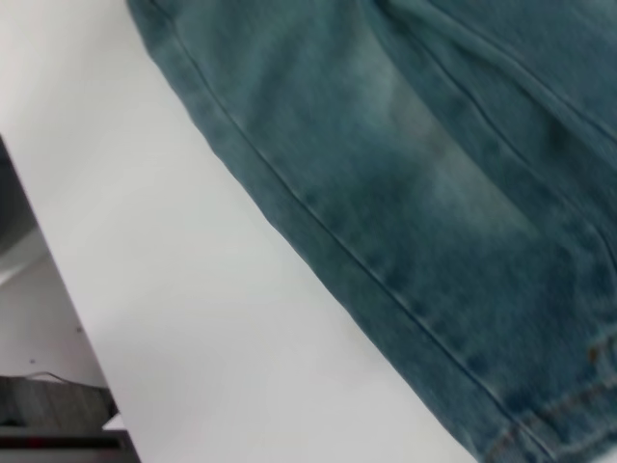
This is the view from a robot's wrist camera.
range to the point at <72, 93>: 44 cm
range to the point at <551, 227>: 26 cm
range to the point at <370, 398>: 27 cm
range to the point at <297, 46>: 35 cm
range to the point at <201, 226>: 35 cm
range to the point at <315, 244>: 30 cm
